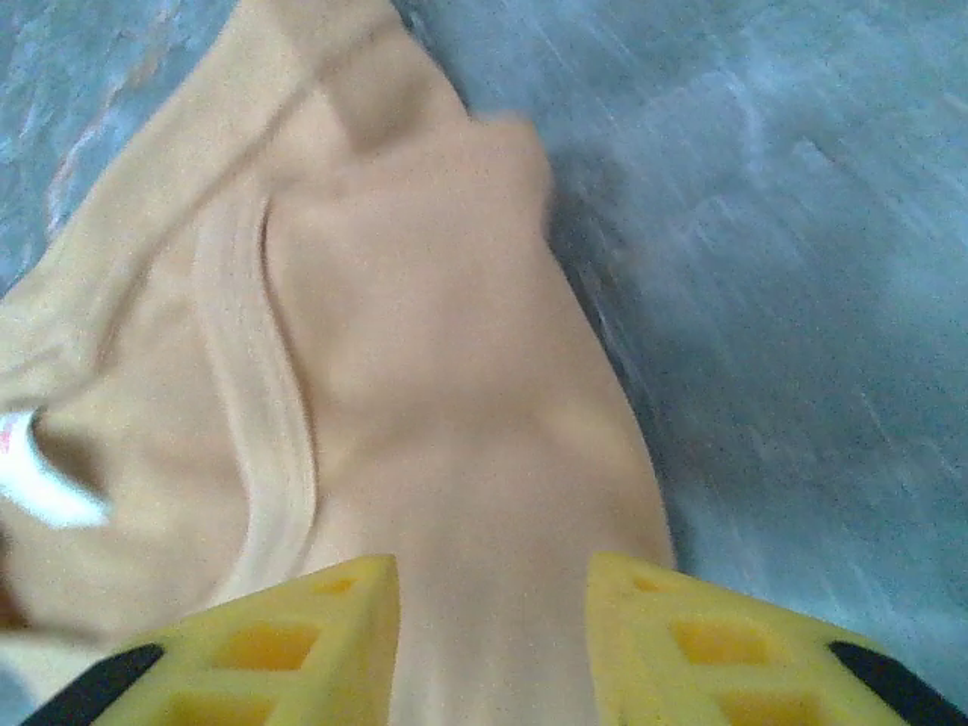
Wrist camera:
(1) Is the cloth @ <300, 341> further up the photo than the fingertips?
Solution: yes
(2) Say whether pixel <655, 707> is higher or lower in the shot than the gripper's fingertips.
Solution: lower
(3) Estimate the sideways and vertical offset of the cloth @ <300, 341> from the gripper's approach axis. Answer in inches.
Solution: 1.5 in to the left, then 0.9 in up
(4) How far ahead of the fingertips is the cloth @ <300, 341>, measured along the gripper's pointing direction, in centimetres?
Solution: 3.9 cm
